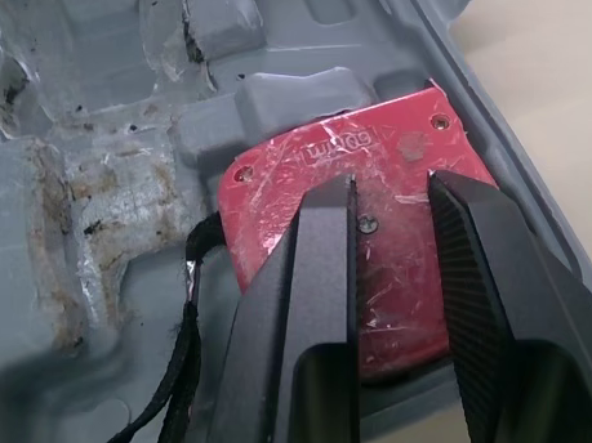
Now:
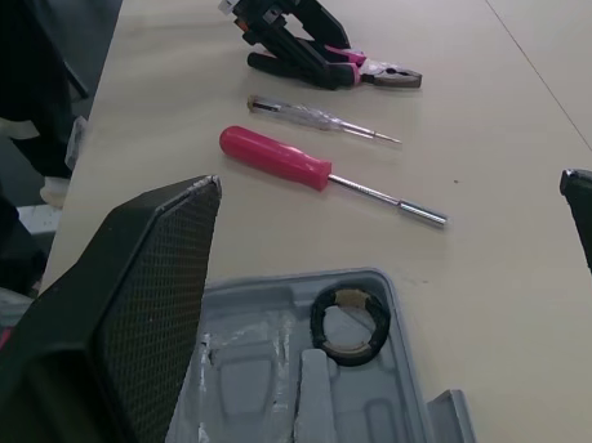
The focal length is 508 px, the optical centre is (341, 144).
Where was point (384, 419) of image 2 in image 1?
out of view
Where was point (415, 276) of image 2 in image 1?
out of view
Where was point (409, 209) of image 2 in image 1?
out of view
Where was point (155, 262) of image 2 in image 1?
on the gripper
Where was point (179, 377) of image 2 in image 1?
on the gripper
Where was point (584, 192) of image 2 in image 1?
on the gripper
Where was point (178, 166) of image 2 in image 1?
out of view
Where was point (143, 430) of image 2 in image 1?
on the gripper
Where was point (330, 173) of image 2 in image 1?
out of view
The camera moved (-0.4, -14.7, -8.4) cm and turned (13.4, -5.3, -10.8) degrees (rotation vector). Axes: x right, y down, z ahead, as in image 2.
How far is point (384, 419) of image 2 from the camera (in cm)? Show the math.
Match in image 1: out of view, so can't triangulate
Depth by eye ≈ 25.0 cm
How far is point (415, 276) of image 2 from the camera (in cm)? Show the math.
Match in image 1: out of view, so can't triangulate
Depth by eye ≈ 31.9 cm
